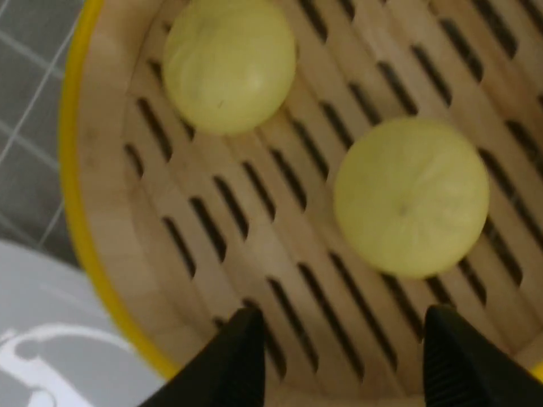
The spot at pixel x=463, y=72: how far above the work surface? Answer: 27 millimeters
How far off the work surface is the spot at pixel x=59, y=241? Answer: 0 millimeters
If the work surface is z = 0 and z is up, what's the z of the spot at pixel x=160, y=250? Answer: 25 millimeters
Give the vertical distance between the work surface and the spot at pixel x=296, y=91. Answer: 29 millimeters
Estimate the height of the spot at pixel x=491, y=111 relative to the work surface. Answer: 26 millimeters
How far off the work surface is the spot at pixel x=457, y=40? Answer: 25 millimeters
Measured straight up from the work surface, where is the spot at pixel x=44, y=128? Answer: 0 millimeters
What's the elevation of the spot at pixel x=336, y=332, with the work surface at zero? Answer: 19 millimeters
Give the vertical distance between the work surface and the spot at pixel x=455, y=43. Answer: 25 millimeters
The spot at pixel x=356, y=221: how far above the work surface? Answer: 42 millimeters
